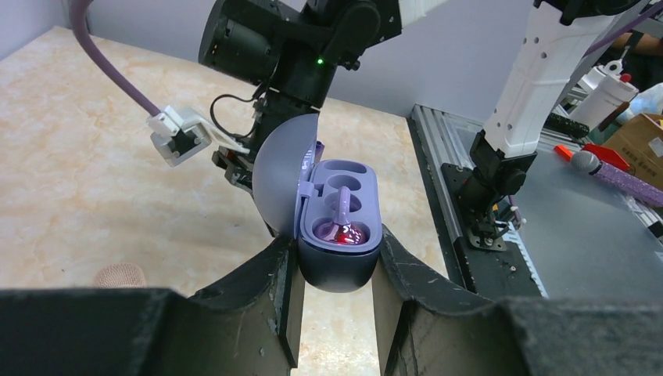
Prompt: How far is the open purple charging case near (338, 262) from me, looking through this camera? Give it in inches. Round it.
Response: 4 in

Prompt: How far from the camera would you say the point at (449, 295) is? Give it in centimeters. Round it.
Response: 8 cm

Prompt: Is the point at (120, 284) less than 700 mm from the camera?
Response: yes

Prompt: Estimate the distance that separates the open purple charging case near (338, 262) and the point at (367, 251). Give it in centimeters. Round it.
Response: 1 cm

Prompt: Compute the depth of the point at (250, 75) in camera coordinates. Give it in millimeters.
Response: 295 mm

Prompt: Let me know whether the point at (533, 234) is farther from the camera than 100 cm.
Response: no

